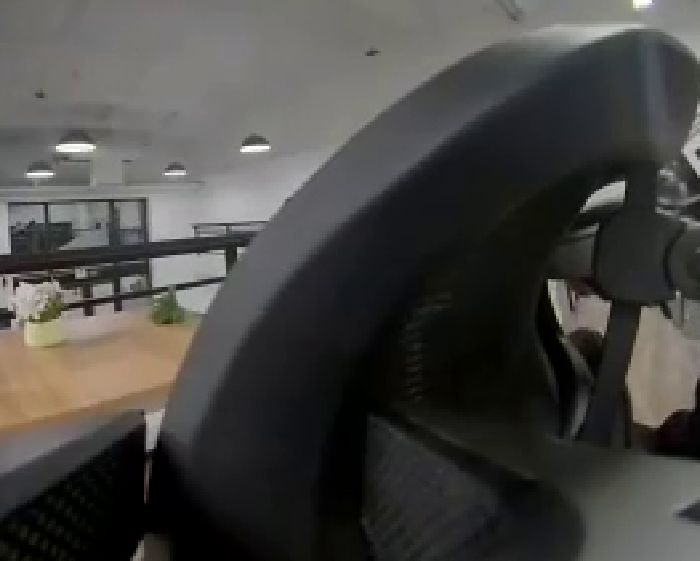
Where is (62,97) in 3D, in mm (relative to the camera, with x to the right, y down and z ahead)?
(-3732, -2438, 4031)

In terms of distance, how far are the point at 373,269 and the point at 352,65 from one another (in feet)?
19.362

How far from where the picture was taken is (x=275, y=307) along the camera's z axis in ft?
0.284

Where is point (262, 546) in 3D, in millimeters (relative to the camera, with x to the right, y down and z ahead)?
(-18, 68, 93)

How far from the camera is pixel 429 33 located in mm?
4634

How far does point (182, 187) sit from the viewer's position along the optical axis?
592.1cm

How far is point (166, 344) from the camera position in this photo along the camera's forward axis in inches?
40.01

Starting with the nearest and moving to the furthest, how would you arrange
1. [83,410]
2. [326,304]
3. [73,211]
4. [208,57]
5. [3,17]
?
[326,304]
[83,410]
[3,17]
[208,57]
[73,211]

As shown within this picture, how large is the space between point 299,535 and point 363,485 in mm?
21

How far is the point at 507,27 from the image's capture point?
4474 mm

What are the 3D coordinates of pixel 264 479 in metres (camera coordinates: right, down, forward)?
(-0.018, 0.047, 0.090)

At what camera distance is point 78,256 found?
1343 millimetres

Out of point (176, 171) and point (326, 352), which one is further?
point (176, 171)

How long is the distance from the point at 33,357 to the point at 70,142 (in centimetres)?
377.3

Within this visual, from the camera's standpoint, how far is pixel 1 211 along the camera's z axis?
429.0 cm

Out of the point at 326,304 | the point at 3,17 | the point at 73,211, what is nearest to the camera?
the point at 326,304

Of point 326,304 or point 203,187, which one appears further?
point 203,187

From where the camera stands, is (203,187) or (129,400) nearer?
(129,400)

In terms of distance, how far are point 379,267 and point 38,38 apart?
4.685 m

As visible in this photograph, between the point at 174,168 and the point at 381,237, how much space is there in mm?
6490

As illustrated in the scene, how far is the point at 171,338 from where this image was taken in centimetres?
106.9

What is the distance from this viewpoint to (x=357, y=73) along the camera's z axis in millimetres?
5336

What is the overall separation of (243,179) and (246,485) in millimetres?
6419
